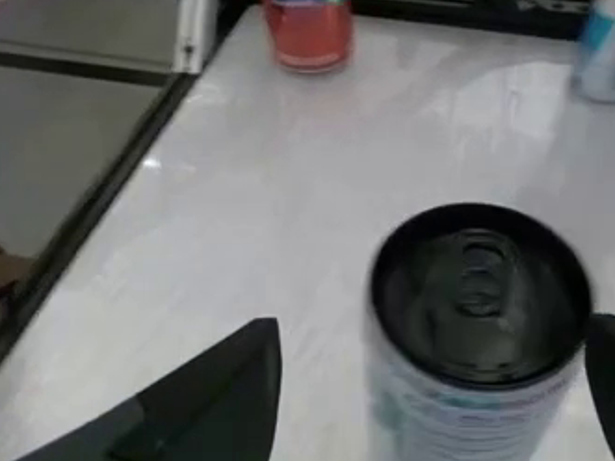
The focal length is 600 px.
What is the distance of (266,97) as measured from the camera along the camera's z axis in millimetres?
458

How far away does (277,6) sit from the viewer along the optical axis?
0.43 meters

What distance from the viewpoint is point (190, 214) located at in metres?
0.39

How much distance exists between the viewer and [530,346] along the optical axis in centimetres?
12.8

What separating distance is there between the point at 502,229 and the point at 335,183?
0.25 metres

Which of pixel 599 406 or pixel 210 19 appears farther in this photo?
pixel 210 19

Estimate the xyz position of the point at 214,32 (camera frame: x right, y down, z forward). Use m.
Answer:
(-0.072, -0.157, 0.501)

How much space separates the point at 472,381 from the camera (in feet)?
0.41

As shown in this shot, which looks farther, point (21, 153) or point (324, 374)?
point (21, 153)

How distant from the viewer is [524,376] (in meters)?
0.12

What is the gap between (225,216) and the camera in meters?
0.38

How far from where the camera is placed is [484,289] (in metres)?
0.14

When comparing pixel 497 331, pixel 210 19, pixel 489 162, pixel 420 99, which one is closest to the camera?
pixel 497 331

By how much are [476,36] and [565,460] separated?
1.154 feet

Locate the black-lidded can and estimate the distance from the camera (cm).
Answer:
[474,363], 12.7 cm

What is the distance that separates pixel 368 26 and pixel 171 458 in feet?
1.61

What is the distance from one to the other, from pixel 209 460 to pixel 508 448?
95 mm

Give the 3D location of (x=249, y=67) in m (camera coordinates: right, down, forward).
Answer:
(-0.043, -0.126, 0.486)
